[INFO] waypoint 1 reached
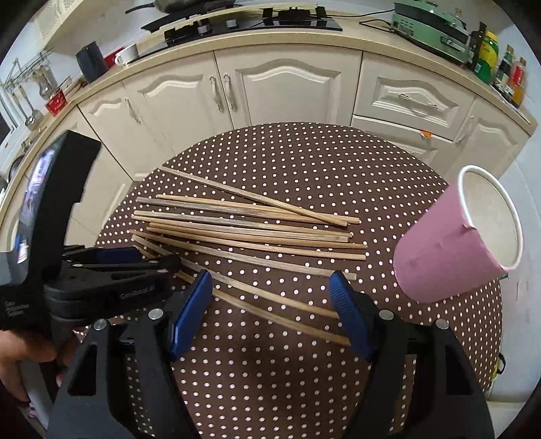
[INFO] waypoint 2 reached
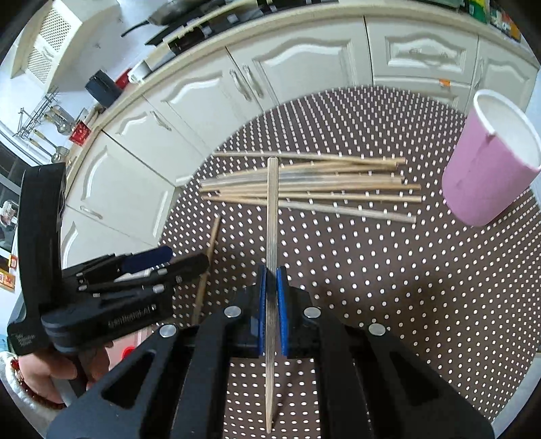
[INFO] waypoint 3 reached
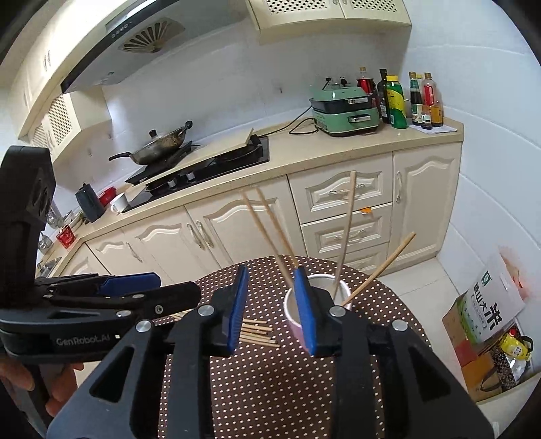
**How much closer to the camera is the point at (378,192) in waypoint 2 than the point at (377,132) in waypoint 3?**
20.4 inches

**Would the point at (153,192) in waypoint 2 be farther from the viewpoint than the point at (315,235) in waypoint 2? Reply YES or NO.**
YES

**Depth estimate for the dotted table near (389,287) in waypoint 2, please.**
roughly 6.0 inches

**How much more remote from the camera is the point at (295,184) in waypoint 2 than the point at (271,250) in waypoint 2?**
roughly 4.2 inches

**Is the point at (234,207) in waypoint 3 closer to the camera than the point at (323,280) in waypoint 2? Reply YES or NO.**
NO

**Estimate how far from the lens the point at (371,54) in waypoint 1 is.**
roughly 13.9 inches

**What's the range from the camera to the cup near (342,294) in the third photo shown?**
roughly 9.2 inches

